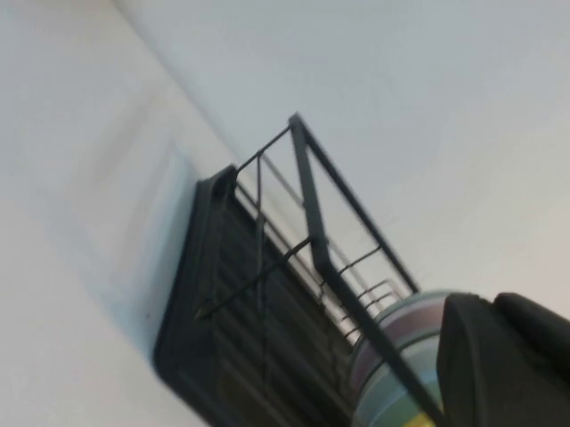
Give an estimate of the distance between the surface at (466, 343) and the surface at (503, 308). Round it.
2 centimetres
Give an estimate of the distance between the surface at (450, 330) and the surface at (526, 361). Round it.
2 centimetres
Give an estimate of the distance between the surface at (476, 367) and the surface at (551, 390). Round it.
1 centimetre
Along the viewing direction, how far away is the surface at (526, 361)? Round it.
9 centimetres
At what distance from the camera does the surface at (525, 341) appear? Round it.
9 centimetres
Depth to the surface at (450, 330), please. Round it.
11 centimetres
